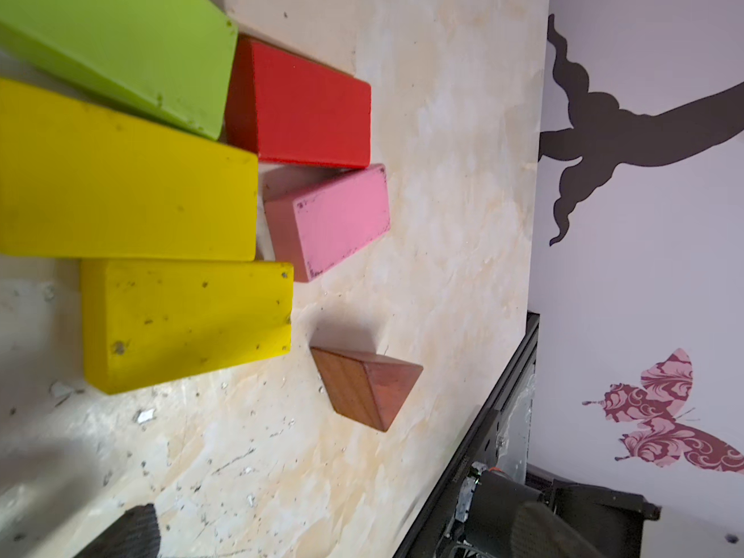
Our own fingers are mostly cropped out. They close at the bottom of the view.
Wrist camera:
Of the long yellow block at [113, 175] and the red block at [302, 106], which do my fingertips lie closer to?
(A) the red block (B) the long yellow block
B
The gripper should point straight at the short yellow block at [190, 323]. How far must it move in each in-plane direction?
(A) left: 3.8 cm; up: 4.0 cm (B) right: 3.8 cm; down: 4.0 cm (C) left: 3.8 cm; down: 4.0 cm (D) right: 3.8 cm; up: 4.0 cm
A
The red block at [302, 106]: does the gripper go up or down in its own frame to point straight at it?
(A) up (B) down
A
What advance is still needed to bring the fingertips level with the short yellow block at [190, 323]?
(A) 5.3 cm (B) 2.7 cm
B
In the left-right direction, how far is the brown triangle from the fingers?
right: 1.4 cm
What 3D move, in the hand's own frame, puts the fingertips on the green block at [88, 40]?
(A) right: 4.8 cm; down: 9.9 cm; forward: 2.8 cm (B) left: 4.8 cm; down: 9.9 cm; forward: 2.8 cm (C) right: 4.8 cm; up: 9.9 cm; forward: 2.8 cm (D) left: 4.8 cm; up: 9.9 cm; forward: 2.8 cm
D
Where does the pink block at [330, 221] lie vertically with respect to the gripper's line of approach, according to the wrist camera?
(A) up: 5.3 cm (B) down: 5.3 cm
A
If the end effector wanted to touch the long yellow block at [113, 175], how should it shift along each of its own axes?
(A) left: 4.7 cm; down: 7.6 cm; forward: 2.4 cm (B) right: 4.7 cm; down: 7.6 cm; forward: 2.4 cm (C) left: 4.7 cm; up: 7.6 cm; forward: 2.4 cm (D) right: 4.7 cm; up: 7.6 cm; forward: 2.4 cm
C
